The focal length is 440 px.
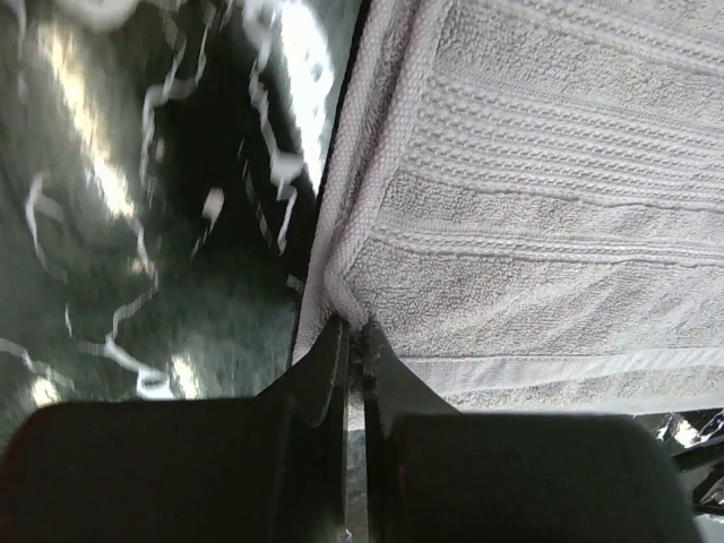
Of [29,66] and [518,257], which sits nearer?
[29,66]

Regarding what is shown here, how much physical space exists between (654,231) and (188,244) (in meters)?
0.17

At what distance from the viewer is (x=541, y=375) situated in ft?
0.63

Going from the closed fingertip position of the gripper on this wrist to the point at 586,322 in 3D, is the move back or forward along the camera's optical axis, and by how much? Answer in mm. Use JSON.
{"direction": "forward", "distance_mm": 34}

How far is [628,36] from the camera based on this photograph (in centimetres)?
12.2

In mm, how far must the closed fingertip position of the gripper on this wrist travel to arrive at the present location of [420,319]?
23

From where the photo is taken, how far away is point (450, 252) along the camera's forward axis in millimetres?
143

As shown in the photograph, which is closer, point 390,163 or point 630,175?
point 390,163

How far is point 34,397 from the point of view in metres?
0.13

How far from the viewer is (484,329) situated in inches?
6.59

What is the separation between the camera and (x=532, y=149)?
0.13m

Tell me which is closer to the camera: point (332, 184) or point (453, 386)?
point (332, 184)

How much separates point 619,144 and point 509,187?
0.04 meters

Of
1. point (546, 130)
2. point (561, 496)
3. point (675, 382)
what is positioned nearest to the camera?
point (561, 496)

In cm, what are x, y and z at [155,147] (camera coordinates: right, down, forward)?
(-4.9, -3.0, 10.3)

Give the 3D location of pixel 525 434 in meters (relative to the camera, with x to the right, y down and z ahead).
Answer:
(0.012, 0.012, 0.032)

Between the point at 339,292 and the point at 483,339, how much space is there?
0.07 meters

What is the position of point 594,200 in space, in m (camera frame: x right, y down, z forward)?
(0.079, -0.026, 0.150)

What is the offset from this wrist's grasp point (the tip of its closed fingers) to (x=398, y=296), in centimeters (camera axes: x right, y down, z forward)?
(1.4, -1.2, -0.2)

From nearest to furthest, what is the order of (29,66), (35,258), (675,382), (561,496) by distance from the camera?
(561,496) < (29,66) < (35,258) < (675,382)

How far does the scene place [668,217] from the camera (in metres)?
0.17

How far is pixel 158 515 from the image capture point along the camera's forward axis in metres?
0.03

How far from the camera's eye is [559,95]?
0.412ft

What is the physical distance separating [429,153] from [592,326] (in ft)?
0.38

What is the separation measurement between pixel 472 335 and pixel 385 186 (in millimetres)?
73

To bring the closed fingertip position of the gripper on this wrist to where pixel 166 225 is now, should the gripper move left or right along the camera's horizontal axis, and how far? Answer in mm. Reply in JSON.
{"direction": "left", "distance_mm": 49}

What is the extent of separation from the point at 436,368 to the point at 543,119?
9.5cm
